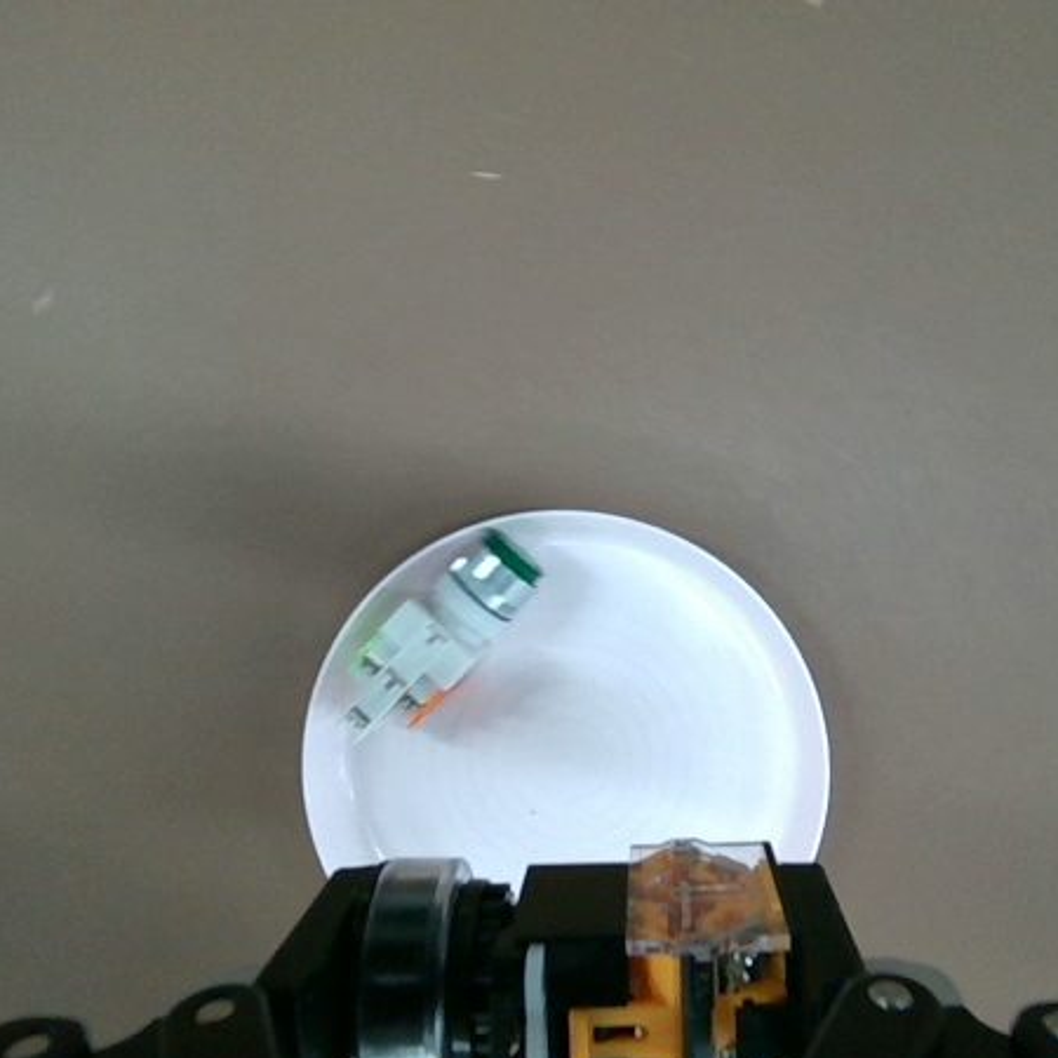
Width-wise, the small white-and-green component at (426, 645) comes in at 30 millimeters.
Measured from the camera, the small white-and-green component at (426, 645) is 301 millimeters away.
